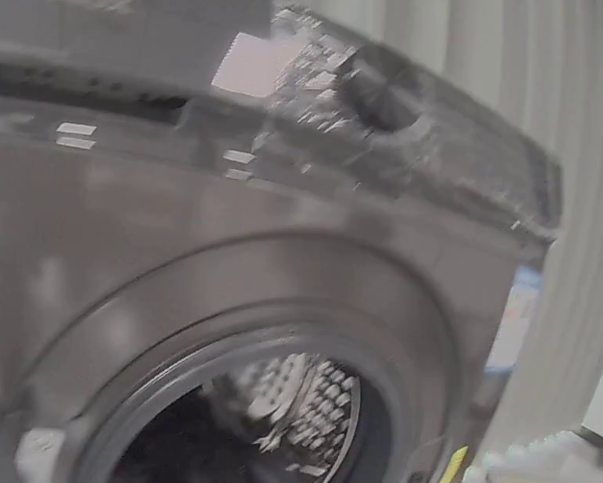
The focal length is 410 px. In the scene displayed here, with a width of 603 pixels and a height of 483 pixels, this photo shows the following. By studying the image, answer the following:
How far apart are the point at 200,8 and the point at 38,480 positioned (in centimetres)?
31.8

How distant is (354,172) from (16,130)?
20.6 cm

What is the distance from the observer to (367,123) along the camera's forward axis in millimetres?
277

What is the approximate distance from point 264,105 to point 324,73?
5.3 cm

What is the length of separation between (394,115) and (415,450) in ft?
1.048

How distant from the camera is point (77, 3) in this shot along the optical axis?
0.178 metres

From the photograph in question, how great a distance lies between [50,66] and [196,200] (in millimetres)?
108

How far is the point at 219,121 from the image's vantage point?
8.95 inches

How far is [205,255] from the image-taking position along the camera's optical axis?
0.792 feet

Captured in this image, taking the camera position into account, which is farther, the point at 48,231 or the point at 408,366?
the point at 408,366

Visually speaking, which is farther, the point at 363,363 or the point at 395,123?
the point at 363,363

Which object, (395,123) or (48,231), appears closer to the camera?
(48,231)

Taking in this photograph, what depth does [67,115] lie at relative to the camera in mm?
185

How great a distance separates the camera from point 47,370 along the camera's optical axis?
0.199 m

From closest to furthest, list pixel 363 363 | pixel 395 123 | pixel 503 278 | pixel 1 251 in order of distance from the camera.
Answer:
pixel 1 251 < pixel 395 123 < pixel 363 363 < pixel 503 278

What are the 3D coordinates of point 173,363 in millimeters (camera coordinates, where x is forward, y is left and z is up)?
(246, 79, -78)

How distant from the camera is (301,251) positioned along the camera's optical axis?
0.911ft

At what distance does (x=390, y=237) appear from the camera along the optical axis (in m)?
0.313

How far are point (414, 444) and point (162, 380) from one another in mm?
286

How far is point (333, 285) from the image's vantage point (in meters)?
0.300

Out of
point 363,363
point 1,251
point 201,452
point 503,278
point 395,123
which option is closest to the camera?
point 1,251

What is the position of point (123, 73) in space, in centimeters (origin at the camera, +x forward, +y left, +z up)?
(19.0, 8.4, 9.0)

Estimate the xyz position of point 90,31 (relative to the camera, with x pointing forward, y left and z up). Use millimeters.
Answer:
(182, 98, 113)
